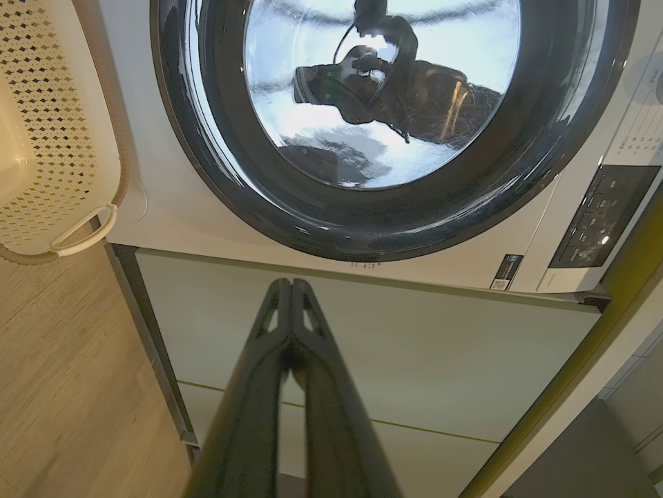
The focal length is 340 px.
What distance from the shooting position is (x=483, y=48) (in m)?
0.38

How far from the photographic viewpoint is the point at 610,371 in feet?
1.92

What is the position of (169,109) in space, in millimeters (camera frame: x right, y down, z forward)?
(-202, -175, 397)

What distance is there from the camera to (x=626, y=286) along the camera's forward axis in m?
0.51

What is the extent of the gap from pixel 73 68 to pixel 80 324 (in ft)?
1.47

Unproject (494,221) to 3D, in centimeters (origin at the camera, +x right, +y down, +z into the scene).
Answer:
(19.9, -3.3, 43.7)

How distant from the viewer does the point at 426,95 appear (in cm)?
40.7

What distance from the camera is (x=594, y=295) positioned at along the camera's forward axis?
528 mm

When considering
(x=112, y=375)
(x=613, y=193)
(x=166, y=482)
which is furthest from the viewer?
(x=166, y=482)

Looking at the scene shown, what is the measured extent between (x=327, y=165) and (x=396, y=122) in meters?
0.10

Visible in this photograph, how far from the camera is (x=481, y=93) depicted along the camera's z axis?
39.7cm

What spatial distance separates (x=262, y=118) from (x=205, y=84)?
81 mm

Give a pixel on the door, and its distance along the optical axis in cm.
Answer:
[237,173], 43.8 cm

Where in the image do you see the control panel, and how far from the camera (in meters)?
[603,214], 0.453 meters

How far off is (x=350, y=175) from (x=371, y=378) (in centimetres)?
44.7

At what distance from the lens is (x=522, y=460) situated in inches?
30.65

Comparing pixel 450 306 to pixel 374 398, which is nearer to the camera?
pixel 450 306

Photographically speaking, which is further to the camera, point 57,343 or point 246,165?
point 57,343

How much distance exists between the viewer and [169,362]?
81.0cm
